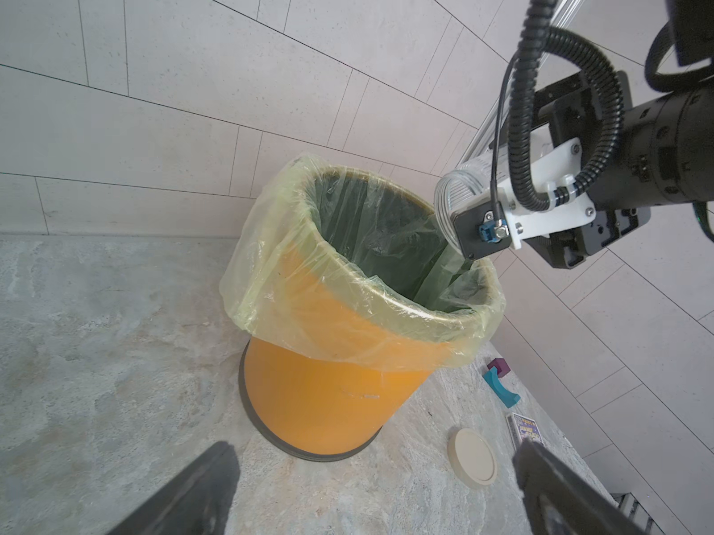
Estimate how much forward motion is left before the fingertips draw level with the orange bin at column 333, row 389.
roughly 144 mm
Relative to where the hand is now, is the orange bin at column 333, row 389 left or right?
left
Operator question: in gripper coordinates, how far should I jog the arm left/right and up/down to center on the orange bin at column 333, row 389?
left by 42 mm; down by 123 mm
